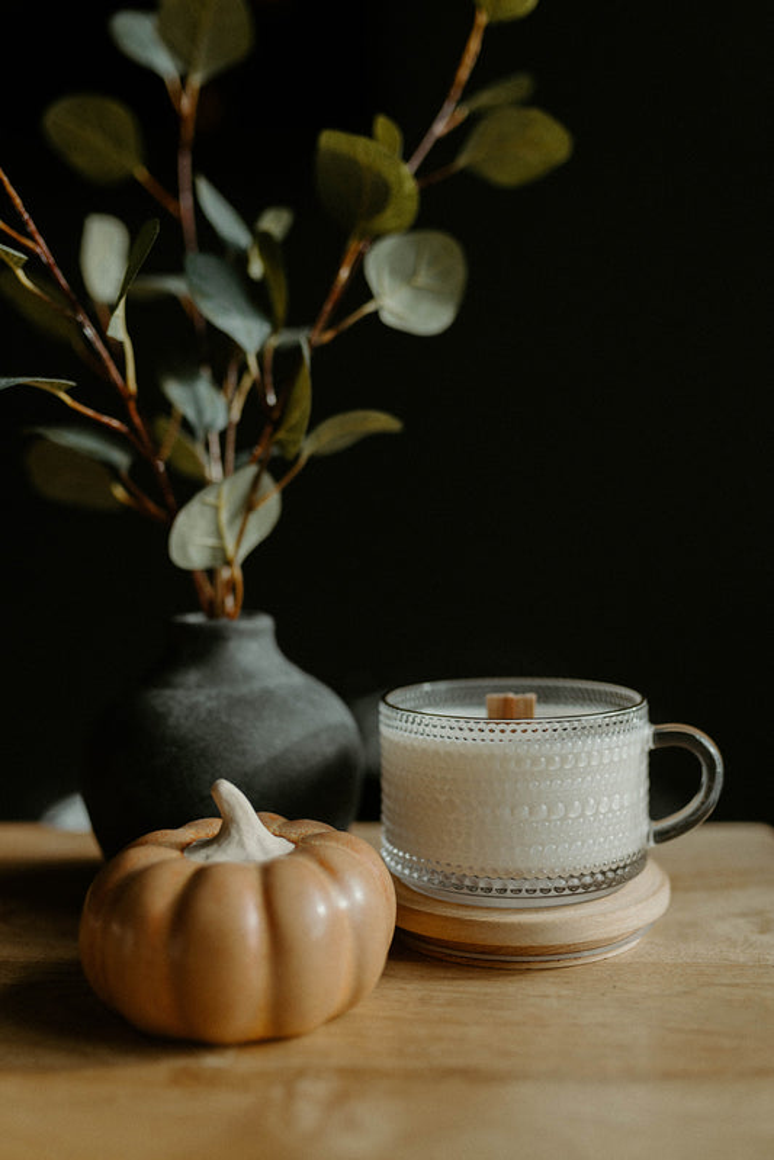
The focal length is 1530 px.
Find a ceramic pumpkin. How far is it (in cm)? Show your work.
Position in the image: (237, 926)
Opposite edges: (80, 944), (394, 906)
Apparent size = sqrt((394 - 80)^2 + (944 - 906)^2) = 316 px
Actual size: about 9.8 cm
Depth = focal length * actual size / apparent size = 1530 * 9.8 / 316 = 47.4 cm
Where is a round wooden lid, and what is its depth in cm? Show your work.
Position in the image: (533, 926)
Opposite edges: (402, 935), (667, 906)
Apparent size = sqrt((667 - 402)^2 + (935 - 906)^2) = 267 px
Actual size: about 9.2 cm
Depth = focal length * actual size / apparent size = 1530 * 9.2 / 267 = 52.7 cm
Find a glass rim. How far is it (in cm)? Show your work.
Position in the image: (514, 688)
Opposite edges: (381, 697), (645, 697)
Apparent size = 645 - 381 = 264 px
Actual size: about 10.8 cm
Depth = focal length * actual size / apparent size = 1530 * 10.8 / 264 = 62.6 cm
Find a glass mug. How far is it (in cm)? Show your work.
Position in the image: (527, 789)
Opposite edges: (382, 794), (722, 780)
Apparent size = sqrt((722 - 382)^2 + (794 - 780)^2) = 340 px
Actual size: about 11.8 cm
Depth = focal length * actual size / apparent size = 1530 * 11.8 / 340 = 53.1 cm
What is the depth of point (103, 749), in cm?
58.6
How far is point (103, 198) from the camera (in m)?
0.772
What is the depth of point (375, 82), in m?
0.760
